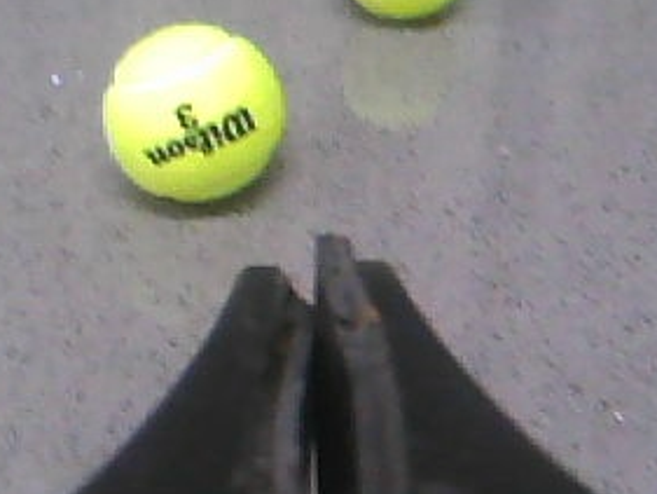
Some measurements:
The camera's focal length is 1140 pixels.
Tell me the distance between the camera and the spot at (342, 483). -> ~103 millimeters.
From where this photo was taken, how far away is the spot at (22, 490)? -> ~335 millimeters.
Work out how far the spot at (256, 357) is from the camera's viewpoint. -> ~101 millimeters.
